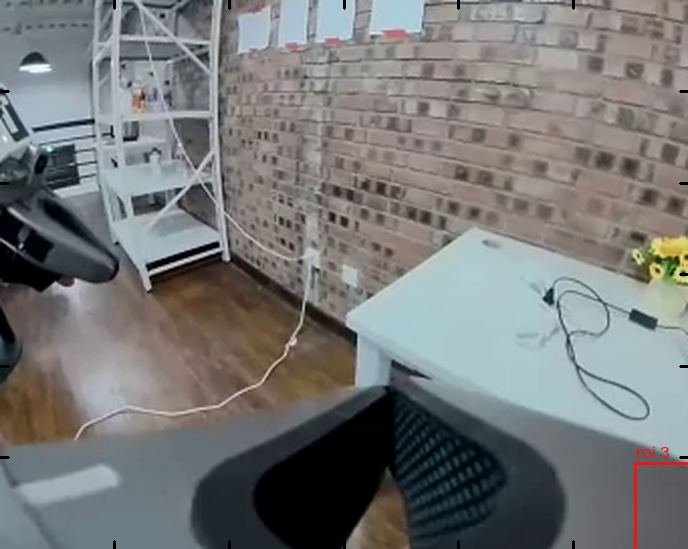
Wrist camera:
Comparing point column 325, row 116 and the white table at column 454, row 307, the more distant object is point column 325, row 116.
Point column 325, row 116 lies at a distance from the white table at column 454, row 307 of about 98 centimetres.
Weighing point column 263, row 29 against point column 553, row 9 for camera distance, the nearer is point column 553, row 9.
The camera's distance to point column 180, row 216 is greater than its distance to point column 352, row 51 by 146 centimetres.
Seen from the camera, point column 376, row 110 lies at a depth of 98 centimetres.
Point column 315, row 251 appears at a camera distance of 148 centimetres.
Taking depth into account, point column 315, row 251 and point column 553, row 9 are 132 centimetres apart.
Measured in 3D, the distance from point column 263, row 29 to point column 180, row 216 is 169 centimetres.
